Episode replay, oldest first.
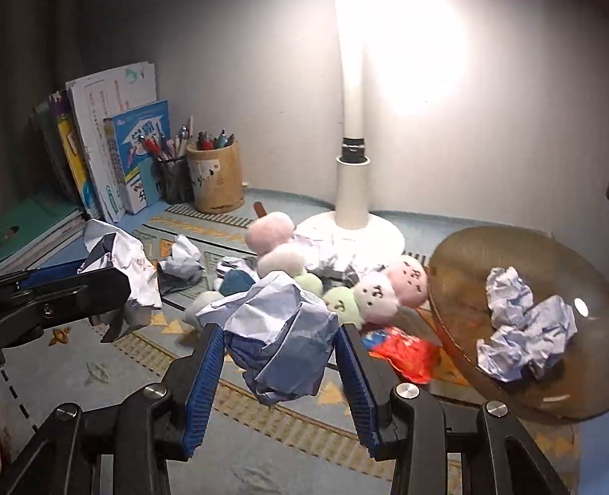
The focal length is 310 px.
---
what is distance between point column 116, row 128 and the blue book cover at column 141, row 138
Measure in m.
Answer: 0.068 metres
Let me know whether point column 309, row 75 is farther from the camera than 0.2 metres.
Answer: yes
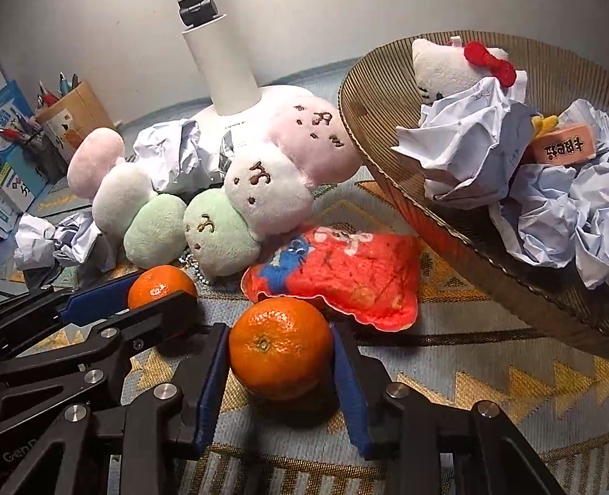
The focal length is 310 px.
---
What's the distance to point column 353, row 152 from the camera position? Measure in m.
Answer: 0.142 metres
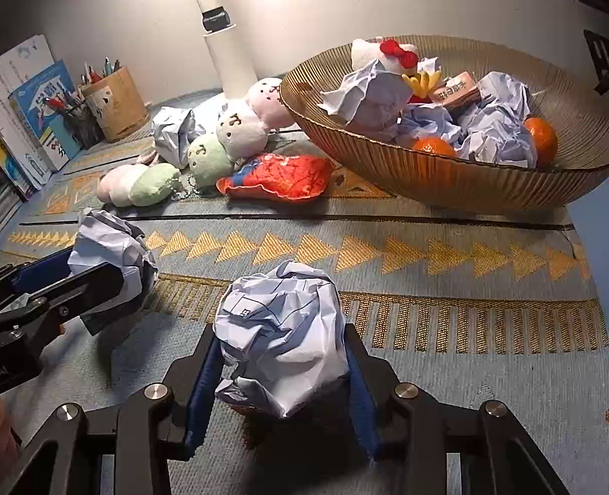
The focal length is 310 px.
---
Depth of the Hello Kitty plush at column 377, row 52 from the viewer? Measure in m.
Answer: 0.208 metres
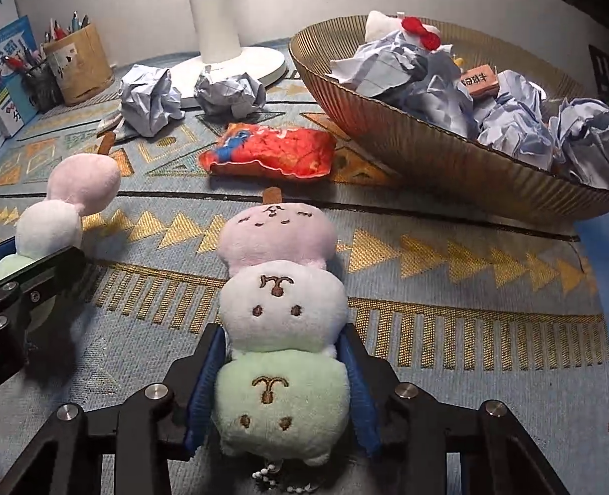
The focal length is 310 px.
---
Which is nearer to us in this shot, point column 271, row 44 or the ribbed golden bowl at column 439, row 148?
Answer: the ribbed golden bowl at column 439, row 148
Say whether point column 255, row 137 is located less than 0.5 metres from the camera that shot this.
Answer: yes
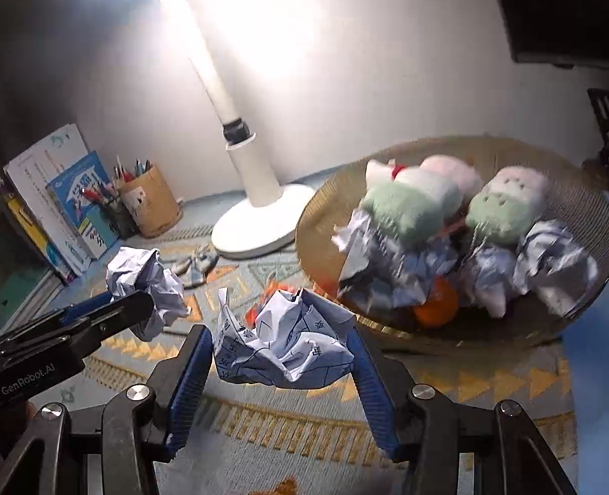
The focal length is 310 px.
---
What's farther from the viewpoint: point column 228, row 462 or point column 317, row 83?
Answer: point column 317, row 83
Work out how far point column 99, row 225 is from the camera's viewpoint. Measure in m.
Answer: 0.584 metres
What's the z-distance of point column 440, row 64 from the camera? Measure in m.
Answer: 0.320 metres
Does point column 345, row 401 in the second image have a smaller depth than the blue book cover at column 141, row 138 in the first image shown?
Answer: yes
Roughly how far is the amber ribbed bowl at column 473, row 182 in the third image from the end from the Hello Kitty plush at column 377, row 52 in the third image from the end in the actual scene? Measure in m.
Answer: 0.159 metres
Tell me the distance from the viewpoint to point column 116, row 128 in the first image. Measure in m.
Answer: 0.459 metres
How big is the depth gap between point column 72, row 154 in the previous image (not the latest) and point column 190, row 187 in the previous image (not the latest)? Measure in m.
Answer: 0.056 metres
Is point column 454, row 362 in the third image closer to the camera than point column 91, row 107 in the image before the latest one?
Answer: yes
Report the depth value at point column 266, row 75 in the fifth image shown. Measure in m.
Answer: 0.396 metres
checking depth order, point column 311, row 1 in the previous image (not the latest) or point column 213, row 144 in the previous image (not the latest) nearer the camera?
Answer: point column 213, row 144 in the previous image (not the latest)
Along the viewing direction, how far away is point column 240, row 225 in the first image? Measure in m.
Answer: 0.504 metres
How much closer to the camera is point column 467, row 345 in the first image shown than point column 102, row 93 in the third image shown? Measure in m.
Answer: 0.111 metres
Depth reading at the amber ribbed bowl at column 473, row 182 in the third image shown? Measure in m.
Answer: 0.115 metres
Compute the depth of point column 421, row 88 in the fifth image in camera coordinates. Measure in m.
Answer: 0.349 metres
